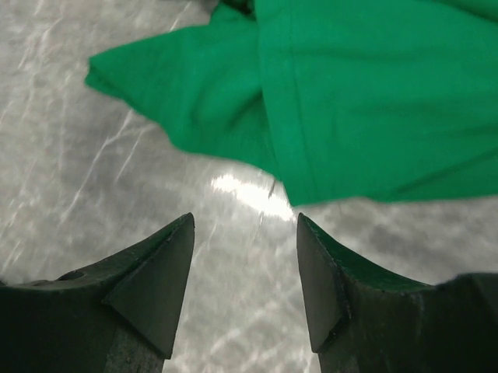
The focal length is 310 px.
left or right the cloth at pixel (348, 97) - Right
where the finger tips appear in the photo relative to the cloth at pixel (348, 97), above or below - Below
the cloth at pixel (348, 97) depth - 161 mm
